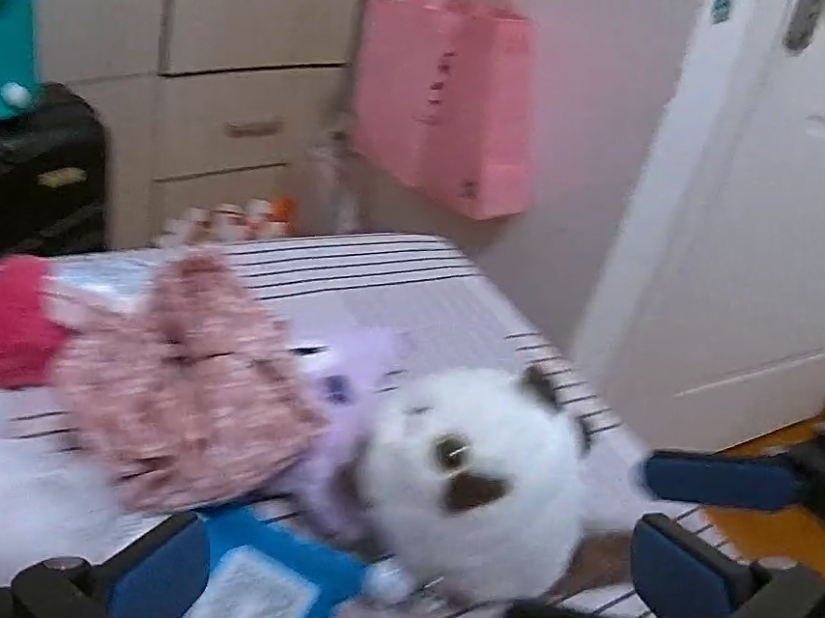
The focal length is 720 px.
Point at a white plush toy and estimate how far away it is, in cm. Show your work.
Position in the image: (471, 491)
Edge pixels: (356, 485), (583, 485)
Apparent size = 583 - 356 = 227 px
Real size: about 7.0 cm
Depth = focal length * real size / apparent size = 720 * 7.0 / 227 = 22.2 cm
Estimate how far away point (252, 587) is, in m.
0.211
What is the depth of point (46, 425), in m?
0.261
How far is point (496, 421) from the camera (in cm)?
21.0
